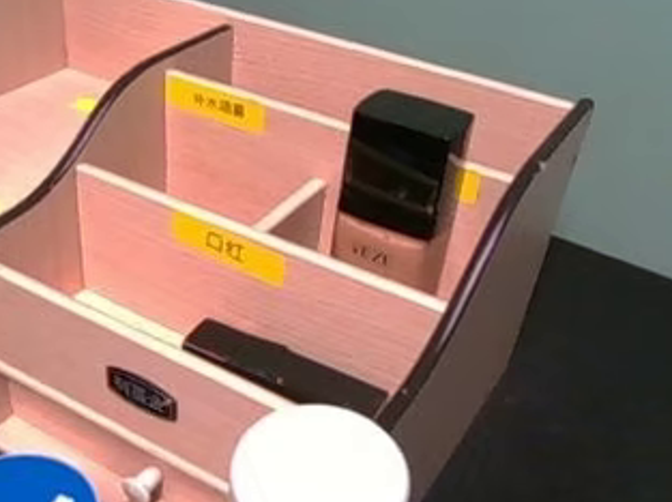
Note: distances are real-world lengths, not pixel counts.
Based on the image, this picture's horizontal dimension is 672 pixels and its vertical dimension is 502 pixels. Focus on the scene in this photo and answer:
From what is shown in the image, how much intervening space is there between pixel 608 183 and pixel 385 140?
26.7 centimetres

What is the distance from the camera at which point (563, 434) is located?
384 mm

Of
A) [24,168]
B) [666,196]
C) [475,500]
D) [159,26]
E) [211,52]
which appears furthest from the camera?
[666,196]

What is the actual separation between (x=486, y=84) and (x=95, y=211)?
165 mm

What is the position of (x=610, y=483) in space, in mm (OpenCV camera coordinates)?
(116, 99, 362)

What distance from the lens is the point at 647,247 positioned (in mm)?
526

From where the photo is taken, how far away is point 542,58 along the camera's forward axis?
20.10 inches

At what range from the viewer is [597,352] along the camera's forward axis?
0.438m

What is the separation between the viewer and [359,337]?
29.5 cm

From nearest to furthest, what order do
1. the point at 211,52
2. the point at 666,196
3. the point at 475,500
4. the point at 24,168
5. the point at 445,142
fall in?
the point at 445,142 → the point at 475,500 → the point at 24,168 → the point at 211,52 → the point at 666,196

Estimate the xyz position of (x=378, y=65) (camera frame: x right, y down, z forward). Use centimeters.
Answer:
(1.7, -7.8, 37.6)

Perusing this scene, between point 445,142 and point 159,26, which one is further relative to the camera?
point 159,26

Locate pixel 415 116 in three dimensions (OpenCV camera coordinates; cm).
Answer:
(2.6, -4.5, 29.7)

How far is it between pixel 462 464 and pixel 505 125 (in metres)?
0.142

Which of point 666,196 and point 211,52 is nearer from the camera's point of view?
point 211,52

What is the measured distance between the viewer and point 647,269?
53.0 centimetres

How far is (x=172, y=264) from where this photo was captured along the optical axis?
32.5 cm

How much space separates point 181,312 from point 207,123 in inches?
3.34

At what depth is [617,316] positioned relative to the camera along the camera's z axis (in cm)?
46.5

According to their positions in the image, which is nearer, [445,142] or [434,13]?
[445,142]

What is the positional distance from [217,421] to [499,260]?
10.7 centimetres

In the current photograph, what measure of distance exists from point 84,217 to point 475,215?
0.504ft

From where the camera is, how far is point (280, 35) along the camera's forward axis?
39.4cm
